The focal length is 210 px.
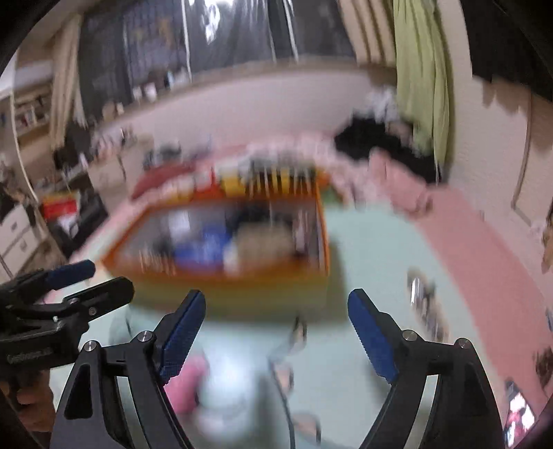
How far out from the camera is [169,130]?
1307mm

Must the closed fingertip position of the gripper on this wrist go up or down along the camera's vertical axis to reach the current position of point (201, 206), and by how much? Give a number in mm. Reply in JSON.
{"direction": "up", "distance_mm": 74}

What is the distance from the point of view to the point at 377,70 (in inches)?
37.87

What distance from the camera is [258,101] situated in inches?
46.68

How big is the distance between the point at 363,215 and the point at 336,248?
0.288 feet

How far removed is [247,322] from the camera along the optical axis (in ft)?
0.62

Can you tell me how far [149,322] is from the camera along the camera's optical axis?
0.19m

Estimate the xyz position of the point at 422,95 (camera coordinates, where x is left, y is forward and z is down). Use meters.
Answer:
(-0.699, 0.668, -0.660)

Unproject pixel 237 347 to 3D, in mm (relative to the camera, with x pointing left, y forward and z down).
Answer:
(34, 168, 102)

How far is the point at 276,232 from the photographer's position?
9.27 inches

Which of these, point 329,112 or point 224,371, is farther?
point 329,112

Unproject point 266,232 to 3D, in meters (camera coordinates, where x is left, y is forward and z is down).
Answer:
(0.011, 0.236, -0.001)

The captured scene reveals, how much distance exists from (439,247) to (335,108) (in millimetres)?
1106

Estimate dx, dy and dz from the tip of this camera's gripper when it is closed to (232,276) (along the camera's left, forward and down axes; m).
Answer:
(0.035, 0.033, -0.003)

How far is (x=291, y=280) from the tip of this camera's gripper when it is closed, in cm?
3.3

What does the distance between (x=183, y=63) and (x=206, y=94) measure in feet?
1.23

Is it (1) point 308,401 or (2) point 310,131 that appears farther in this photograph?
(2) point 310,131

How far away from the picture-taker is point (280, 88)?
3.690 feet

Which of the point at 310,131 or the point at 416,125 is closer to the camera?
the point at 416,125

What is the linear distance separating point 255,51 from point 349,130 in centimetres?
83.2

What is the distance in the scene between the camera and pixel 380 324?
0.246ft

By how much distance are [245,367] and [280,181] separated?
0.899ft

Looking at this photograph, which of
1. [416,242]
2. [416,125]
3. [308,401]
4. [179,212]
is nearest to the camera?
[308,401]

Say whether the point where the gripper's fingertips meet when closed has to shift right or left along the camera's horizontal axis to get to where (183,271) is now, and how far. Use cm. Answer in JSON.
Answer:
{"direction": "left", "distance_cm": 8.0}

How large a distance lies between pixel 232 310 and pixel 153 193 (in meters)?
0.74

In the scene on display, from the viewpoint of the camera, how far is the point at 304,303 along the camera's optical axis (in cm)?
18.6

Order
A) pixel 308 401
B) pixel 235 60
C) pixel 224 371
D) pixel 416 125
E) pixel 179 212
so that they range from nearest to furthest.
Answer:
1. pixel 308 401
2. pixel 224 371
3. pixel 179 212
4. pixel 416 125
5. pixel 235 60
